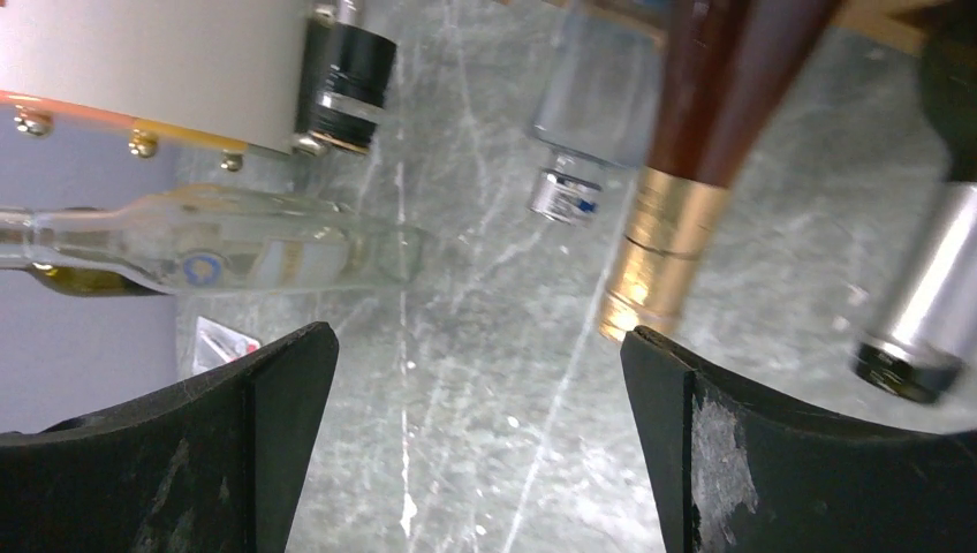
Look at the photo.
If I crop a thin strip at a time from the left side, which of the labelled bottle at pixel (598, 103) or the dark bottle at pixel (917, 346) stays in the picture longer? The dark bottle.
Assuming the lens faces south, is the wine bottle at pixel (205, 239) east or west of the labelled bottle at pixel (598, 103)? East.
If you read the image row by row starting at the top edge, which of the labelled bottle at pixel (598, 103) or the wine bottle at pixel (205, 239) comes up first? The labelled bottle.
Assuming the lens faces north, is the wine bottle at pixel (205, 239) east or west of the dark bottle at pixel (917, 346)? West.
After a quarter turn clockwise of the image, which of the labelled bottle at pixel (598, 103) or the wine bottle at pixel (205, 239) lies closer to the left edge? The wine bottle.
